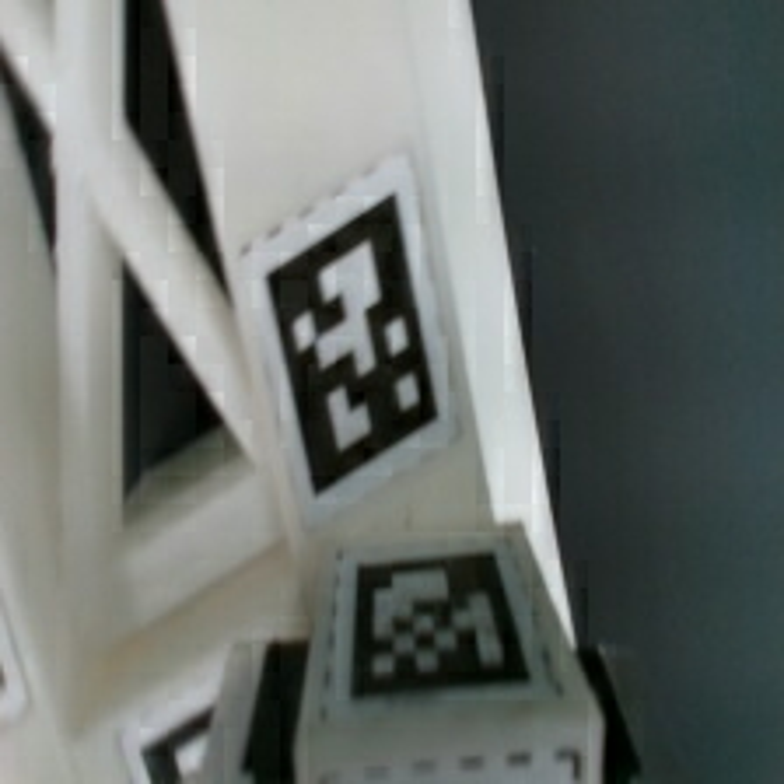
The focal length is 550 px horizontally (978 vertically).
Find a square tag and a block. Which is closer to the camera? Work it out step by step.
Square tag: at (344, 299), depth ≈ 8.2 cm
Block: at (477, 680), depth ≈ 6.2 cm
Depths: 6.2 < 8.2
Closer to the camera: block
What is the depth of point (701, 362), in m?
0.186
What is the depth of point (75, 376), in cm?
9.1
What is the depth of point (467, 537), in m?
0.087
